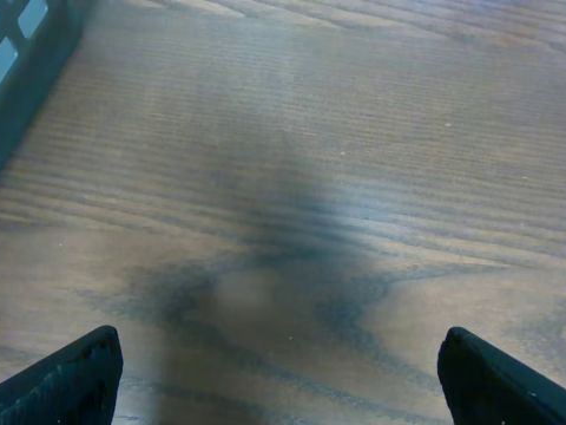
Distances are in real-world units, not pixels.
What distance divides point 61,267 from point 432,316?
191 mm

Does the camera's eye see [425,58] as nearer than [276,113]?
No

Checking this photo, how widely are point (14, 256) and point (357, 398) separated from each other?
7.22 inches

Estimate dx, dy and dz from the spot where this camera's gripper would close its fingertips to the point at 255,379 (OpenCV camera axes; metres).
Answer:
(-0.011, 0.044, 0.083)

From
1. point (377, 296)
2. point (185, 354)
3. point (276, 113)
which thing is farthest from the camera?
point (276, 113)

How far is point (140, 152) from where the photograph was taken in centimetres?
22.3

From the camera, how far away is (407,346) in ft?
0.630

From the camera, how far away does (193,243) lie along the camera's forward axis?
0.203 meters

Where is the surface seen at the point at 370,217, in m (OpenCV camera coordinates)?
(0.050, 0.003, 0.220)

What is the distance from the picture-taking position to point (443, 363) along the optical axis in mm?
94

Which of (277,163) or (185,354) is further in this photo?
(277,163)

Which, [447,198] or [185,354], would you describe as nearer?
[185,354]

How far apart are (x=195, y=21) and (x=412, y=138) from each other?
17.4 centimetres

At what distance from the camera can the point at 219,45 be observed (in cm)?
26.6

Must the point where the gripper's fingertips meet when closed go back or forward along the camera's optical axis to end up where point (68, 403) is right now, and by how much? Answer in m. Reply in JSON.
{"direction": "back", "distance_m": 0.019}

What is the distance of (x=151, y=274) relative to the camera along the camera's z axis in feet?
0.637

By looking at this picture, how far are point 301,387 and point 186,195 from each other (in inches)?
4.59

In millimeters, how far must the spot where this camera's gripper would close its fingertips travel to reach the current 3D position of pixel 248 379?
95

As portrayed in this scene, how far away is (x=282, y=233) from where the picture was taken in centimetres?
21.1

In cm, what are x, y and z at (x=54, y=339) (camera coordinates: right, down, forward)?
(-10.7, 5.9, 17.6)

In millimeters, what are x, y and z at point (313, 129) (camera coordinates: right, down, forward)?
(19, -53, 243)

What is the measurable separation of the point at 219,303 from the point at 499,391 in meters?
0.140

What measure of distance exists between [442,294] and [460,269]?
0.062 feet

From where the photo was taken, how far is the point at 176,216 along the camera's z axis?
209mm

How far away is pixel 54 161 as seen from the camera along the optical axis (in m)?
0.216

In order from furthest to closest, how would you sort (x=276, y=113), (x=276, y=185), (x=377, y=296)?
(x=276, y=113), (x=276, y=185), (x=377, y=296)

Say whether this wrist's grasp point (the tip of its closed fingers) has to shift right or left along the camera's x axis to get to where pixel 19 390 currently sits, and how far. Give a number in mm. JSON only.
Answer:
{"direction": "left", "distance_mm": 43}
